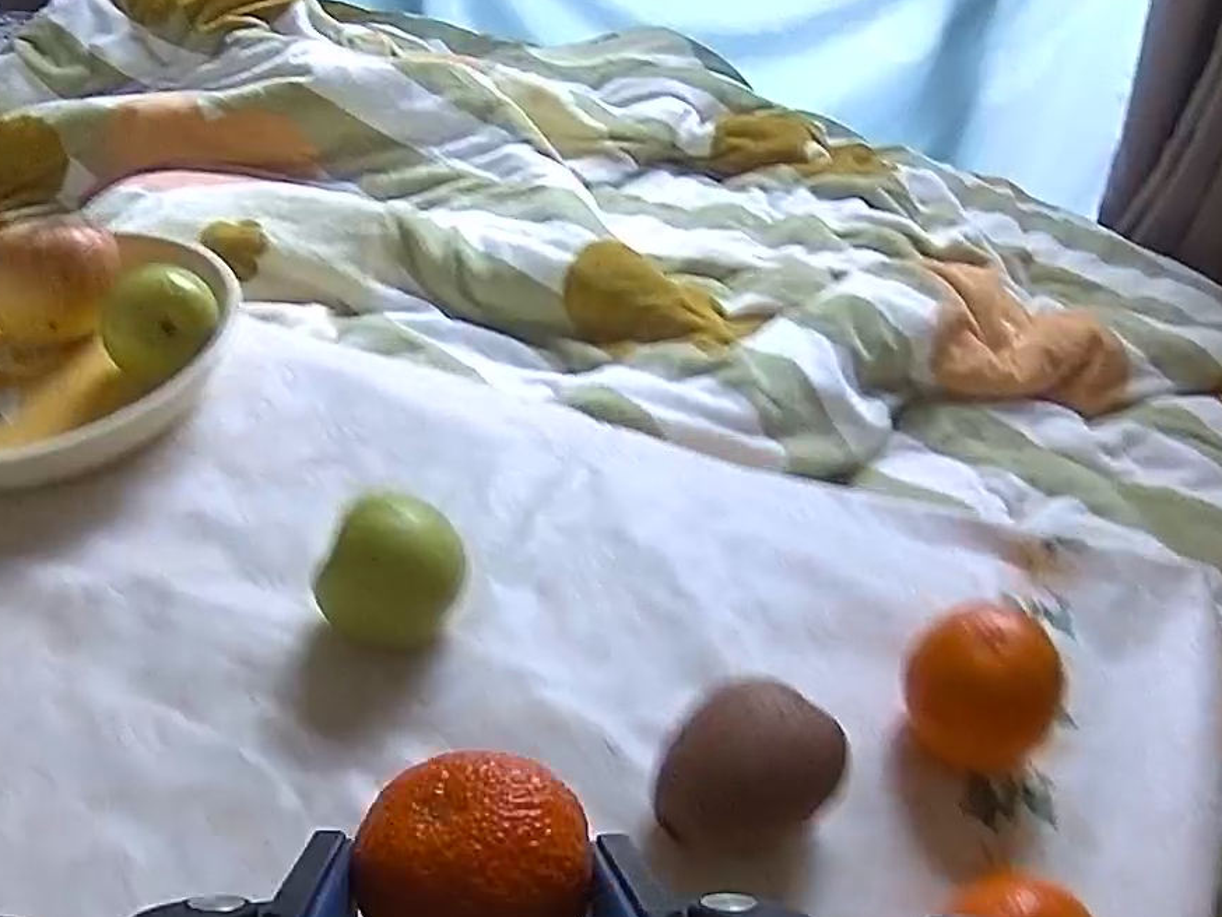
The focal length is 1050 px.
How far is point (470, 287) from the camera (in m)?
0.83
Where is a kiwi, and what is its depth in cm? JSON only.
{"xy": [757, 756], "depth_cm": 28.6}
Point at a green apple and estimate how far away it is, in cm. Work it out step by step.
Position in the image: (392, 575)
Edge pixels: (361, 641), (425, 502)
Size in the image = sqrt((425 - 361)^2 + (641 - 502)^2) = 153 px
True size ≈ 5.1 cm
Depth = focal length * true size / size in the image = 1050 * 5.1 / 153 = 35.0 cm
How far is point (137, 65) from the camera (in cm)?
106.8
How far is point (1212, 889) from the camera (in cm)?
27.3
